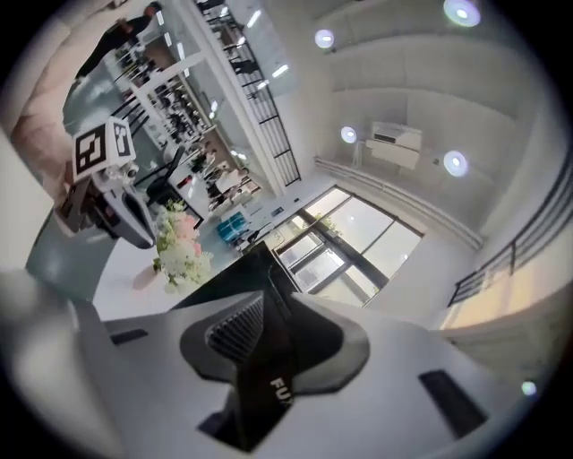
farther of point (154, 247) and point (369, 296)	point (369, 296)
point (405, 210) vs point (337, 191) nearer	point (405, 210)
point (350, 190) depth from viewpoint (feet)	15.0
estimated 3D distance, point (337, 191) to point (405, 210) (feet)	8.1
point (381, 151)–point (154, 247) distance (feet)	16.1
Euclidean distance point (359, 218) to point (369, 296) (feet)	7.6
